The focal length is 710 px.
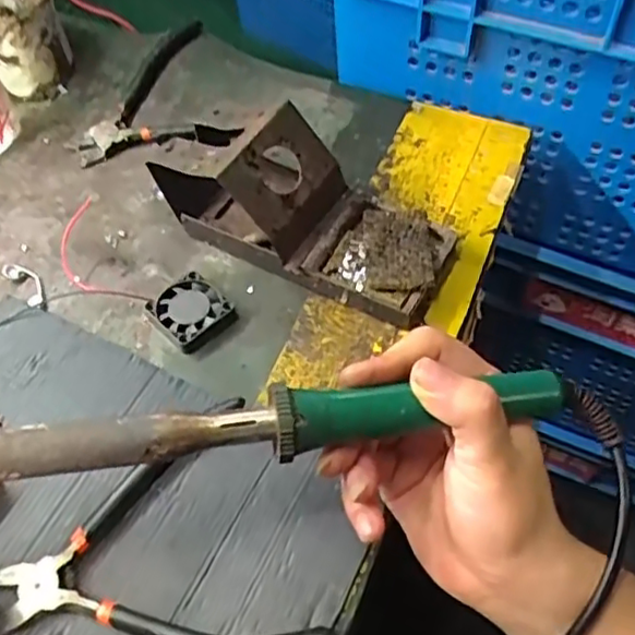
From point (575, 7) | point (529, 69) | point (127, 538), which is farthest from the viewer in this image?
point (529, 69)

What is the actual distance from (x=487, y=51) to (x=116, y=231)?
11.21 inches

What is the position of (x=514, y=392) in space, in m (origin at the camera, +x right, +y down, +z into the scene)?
(0.086, 0.032, 0.307)

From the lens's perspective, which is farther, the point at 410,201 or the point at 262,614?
the point at 410,201

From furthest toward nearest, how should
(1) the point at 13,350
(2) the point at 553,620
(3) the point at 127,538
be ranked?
(1) the point at 13,350, (3) the point at 127,538, (2) the point at 553,620

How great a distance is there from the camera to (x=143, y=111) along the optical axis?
532 mm

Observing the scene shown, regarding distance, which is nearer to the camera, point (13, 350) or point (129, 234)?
point (13, 350)

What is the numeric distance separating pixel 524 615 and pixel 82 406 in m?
0.245

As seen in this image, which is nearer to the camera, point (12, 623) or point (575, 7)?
point (12, 623)

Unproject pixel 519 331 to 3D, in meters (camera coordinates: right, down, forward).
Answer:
(0.206, 0.014, 0.720)

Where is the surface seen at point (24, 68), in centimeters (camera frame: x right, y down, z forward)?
(-21.6, -18.3, 52.1)

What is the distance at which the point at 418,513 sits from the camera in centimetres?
33.3

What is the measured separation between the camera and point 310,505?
34.8 centimetres

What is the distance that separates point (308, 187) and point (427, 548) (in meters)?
0.208

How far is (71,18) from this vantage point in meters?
0.577

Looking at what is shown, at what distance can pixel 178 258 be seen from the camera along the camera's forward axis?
45.0 cm

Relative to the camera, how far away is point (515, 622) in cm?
31.3

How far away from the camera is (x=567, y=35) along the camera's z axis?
0.461 meters

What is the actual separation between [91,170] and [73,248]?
0.068 metres

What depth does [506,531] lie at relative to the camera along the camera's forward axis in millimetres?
288

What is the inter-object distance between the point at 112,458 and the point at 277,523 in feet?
0.343

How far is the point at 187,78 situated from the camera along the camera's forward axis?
21.11 inches

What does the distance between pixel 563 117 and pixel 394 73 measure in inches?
5.23
